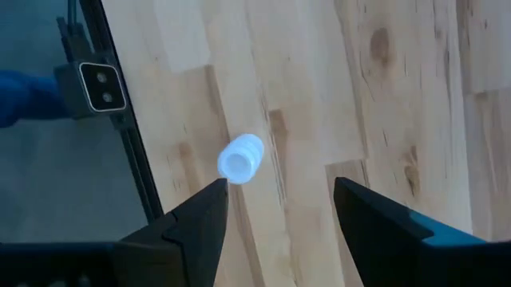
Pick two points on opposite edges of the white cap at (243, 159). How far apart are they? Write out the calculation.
Physical span ~ 3.0 cm
Endpoints: (227, 146), (256, 169)
Span in the image = sqrt((256 - 227)**2 + (169 - 146)**2) = 37 px
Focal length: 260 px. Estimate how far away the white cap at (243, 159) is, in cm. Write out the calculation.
Depth = focal length * physical span / span in the image = 260 * 3.0 / 37 = 21.1 cm
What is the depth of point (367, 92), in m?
0.24
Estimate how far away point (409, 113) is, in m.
0.24
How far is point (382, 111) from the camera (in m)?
0.24
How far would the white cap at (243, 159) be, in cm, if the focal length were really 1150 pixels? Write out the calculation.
Depth = focal length * physical span / span in the image = 1150 * 3.0 / 37 = 93.2 cm
